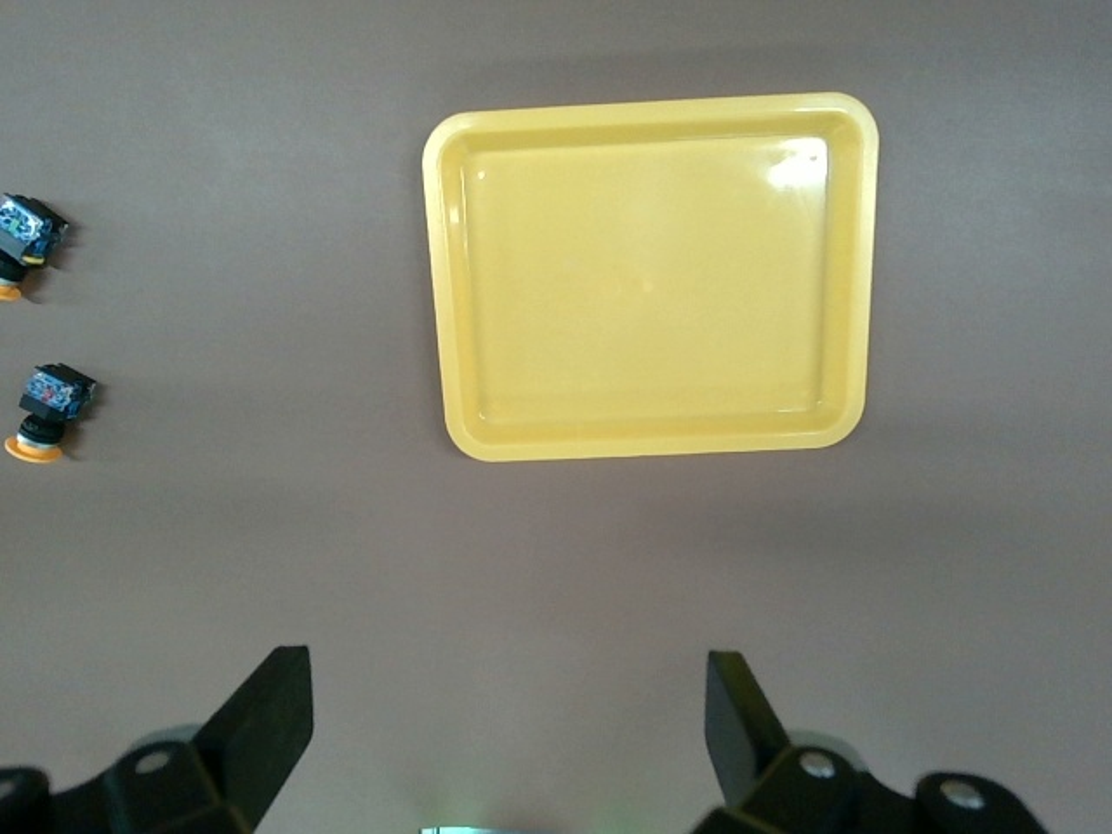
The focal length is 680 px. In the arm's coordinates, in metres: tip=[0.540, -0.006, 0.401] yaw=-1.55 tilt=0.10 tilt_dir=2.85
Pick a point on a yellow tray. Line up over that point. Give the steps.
Yellow tray: pixel (654, 268)
Going straight down, the gripper lands at: (557, 389)
Offset right in the image: about 0.078 m
Offset up in the image: about 0.097 m
Image right, in the arm's axes = (cos(yaw), sin(yaw)) = (cos(-1.55), sin(-1.55)) = (0.021, -1.000)
Image up, in the arm's axes = (-sin(yaw), cos(yaw)) = (1.000, 0.021)
Move = offset right * image right + offset up * image up = 0.078 * (0.021, -1.000) + 0.097 * (1.000, 0.021) = (0.099, -0.076) m
Goal = tip + move = (0.540, -0.006) + (0.099, -0.076) = (0.639, -0.082) m
Distance to move = sqrt(0.099^2 + (-0.076)^2) = 0.125 m
Lined up before moving (within 0.02 m)? 0.125 >= 0.02, so no
